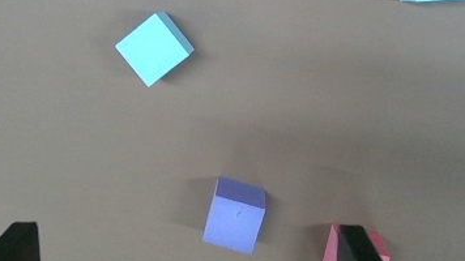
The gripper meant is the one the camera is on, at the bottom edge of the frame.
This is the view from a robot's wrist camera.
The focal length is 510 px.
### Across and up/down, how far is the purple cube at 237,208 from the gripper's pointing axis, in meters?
The sideways and vertical offset from the gripper's axis to the purple cube at 237,208 is 0.030 meters to the right and 0.143 meters down.

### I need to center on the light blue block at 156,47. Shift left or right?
It's left for the light blue block at 156,47.

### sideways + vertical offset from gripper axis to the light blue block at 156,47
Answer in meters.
Move the gripper 0.061 meters to the left and 0.044 meters up.

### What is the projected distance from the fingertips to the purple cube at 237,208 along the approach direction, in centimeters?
I'd say 41.1 centimeters.

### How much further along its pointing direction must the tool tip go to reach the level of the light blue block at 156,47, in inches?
Around 15.9 inches to go.

